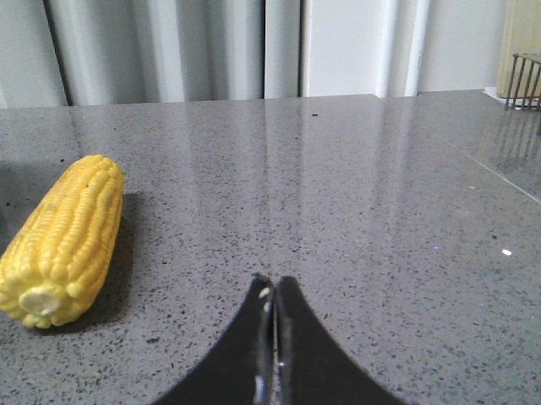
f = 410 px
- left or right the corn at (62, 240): left
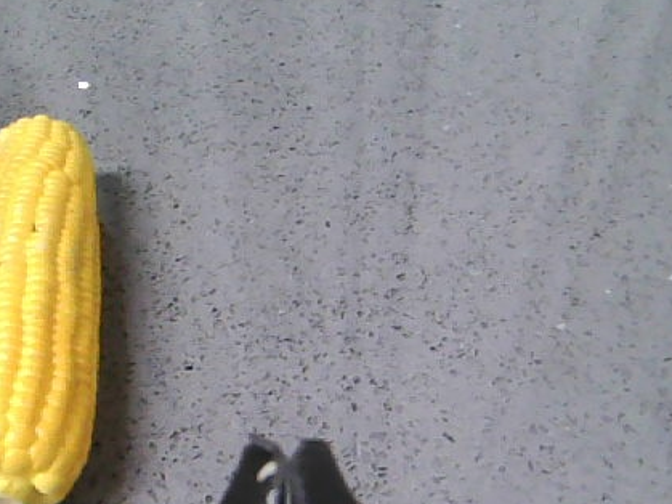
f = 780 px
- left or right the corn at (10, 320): left
